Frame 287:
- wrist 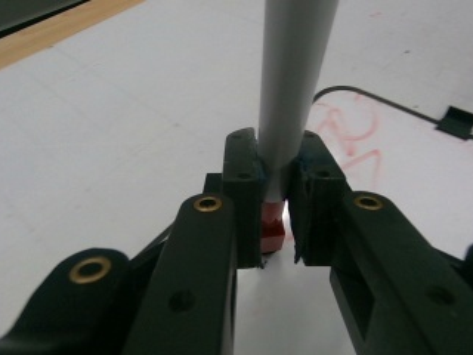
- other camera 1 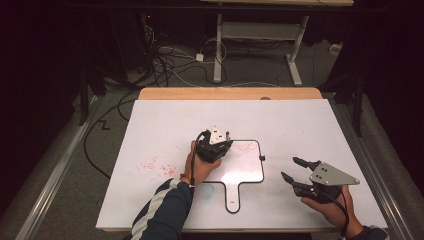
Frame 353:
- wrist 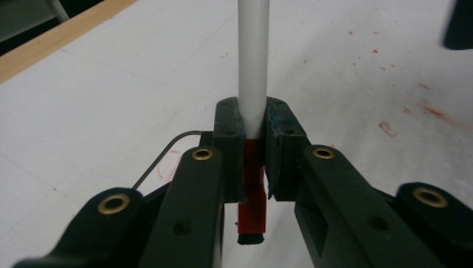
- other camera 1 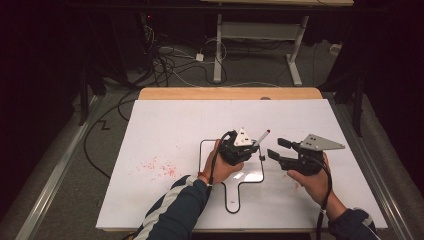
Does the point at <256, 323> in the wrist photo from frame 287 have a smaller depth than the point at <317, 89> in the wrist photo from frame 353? Yep.
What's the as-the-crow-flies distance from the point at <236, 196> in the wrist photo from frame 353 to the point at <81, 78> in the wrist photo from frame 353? 23.6 cm.
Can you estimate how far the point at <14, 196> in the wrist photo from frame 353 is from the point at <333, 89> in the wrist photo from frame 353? 25.5 cm.
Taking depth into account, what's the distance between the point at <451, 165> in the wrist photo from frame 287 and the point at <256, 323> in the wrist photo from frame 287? 11.8 cm.
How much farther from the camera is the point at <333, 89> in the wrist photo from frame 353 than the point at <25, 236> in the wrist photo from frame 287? 6.0 cm.
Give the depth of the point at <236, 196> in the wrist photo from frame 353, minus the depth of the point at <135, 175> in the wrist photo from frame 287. -8.6 cm.
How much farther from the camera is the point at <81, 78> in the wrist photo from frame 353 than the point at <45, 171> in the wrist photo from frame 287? 6.4 cm.
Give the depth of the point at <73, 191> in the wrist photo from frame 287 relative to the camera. 16.6 cm.
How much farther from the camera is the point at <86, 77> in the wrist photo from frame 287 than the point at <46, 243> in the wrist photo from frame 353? 8.7 cm.
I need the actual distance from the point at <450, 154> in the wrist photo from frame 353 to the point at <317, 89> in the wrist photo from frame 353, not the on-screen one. 10.5 cm.
